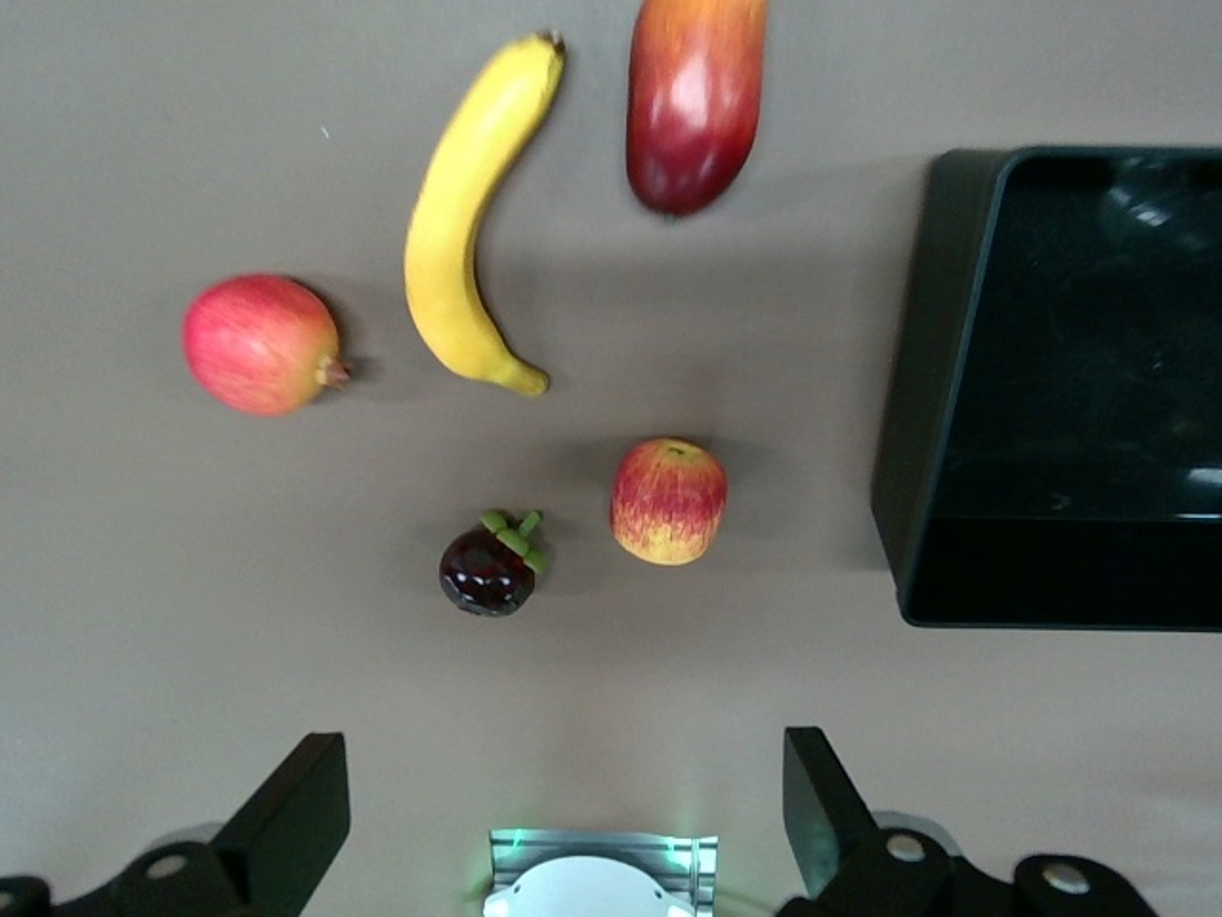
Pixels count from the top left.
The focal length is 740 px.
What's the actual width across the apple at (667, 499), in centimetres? approx. 6.6cm
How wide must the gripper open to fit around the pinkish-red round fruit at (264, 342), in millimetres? approx. 79mm
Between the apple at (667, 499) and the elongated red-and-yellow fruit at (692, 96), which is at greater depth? the apple
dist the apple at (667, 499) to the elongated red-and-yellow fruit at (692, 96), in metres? approx. 0.205m
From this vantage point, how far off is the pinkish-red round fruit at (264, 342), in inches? approx. 15.1in
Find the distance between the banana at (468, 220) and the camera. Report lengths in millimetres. approx. 384mm
